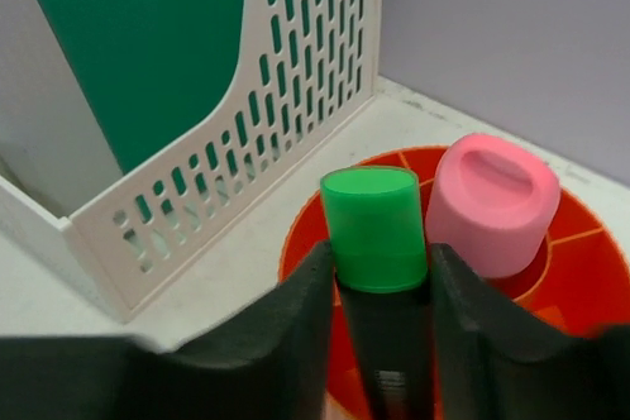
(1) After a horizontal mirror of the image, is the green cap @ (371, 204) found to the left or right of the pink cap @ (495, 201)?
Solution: Right.
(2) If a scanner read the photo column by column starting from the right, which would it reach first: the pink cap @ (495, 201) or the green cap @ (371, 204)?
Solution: The pink cap.
